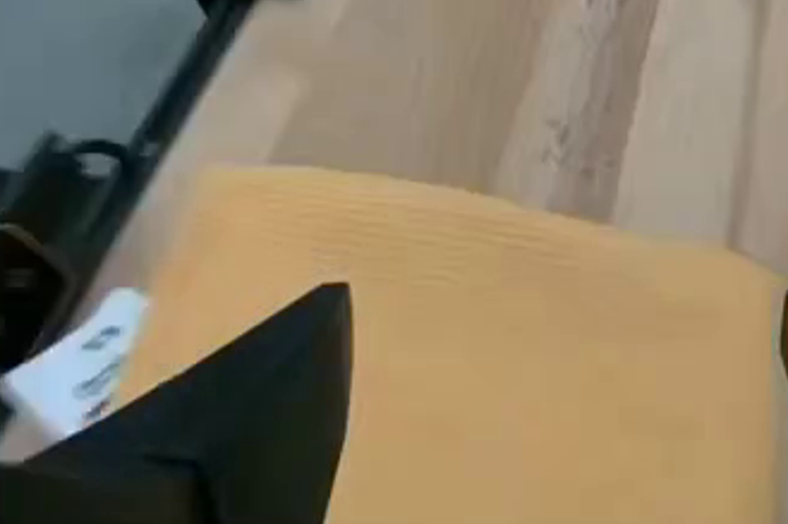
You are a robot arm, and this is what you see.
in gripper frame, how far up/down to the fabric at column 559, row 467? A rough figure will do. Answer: 0.10 m down
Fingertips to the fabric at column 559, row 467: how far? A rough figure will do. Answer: approximately 0.13 m
